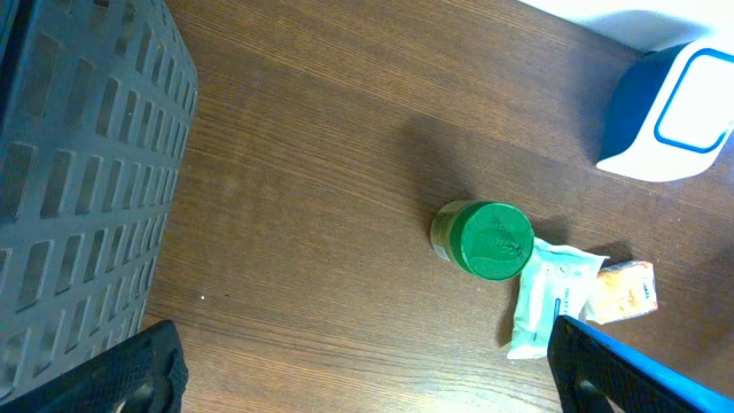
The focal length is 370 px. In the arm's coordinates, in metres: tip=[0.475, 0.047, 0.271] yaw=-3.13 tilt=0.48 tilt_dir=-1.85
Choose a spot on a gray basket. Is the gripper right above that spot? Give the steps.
Gray basket: at (100, 85)
Spot straight below the gripper: (324, 241)
Offset right in the image ~ -0.106 m
Offset up in the image ~ 0.086 m
Image right, in the arm's axes = (cos(yaw), sin(yaw)) = (cos(-3.13), sin(-3.13)) = (-1.000, -0.012)
Image up, in the arm's axes = (-sin(yaw), cos(yaw)) = (0.012, -1.000)
Move = offset right * image right + offset up * image up = -0.106 * (-1.000, -0.012) + 0.086 * (0.012, -1.000) = (0.107, -0.085) m
New position = tip + move = (0.475, 0.047) + (0.107, -0.085) = (0.582, -0.038) m
Distance to move = sqrt(0.107**2 + (-0.085)**2) = 0.137 m
Lined up (within 0.02 m)? 0.137 >= 0.02, so no
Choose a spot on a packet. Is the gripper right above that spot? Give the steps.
Packet: at (562, 269)
Spot straight below the gripper: (324, 241)
Offset right in the image ~ 0.241 m
Offset up in the image ~ -0.026 m
Image right, in the arm's axes = (cos(yaw), sin(yaw)) = (cos(-3.13), sin(-3.13)) = (-1.000, -0.012)
Image up, in the arm's axes = (-sin(yaw), cos(yaw)) = (0.012, -1.000)
Move = offset right * image right + offset up * image up = 0.241 * (-1.000, -0.012) + (-0.026) * (0.012, -1.000) = (-0.241, 0.023) m
New position = tip + move = (0.475, 0.047) + (-0.241, 0.023) = (0.234, 0.070) m
Distance to move = sqrt((-0.241)**2 + 0.023**2) = 0.242 m
Lined up (within 0.02 m)? 0.242 >= 0.02, so no
